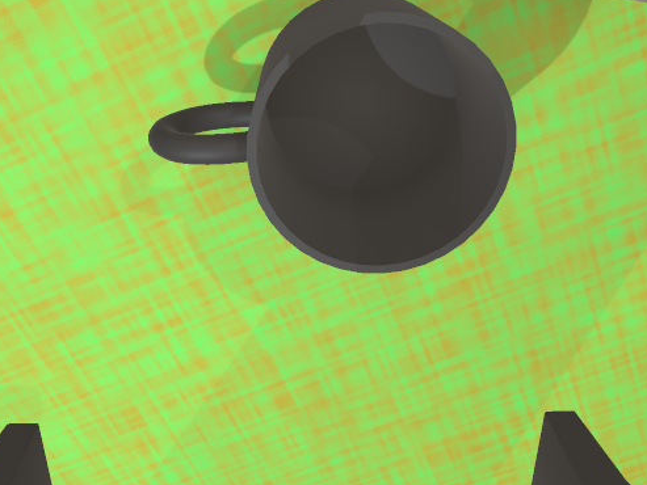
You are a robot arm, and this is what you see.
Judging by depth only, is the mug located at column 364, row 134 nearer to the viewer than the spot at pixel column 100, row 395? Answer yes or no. Yes.
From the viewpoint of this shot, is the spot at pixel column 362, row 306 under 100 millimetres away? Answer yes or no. No.
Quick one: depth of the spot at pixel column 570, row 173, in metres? 0.30 metres.
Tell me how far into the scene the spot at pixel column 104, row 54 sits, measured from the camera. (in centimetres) 27 centimetres.
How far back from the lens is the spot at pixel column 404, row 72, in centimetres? 28 centimetres.
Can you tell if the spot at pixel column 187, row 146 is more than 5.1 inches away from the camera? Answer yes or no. Yes.
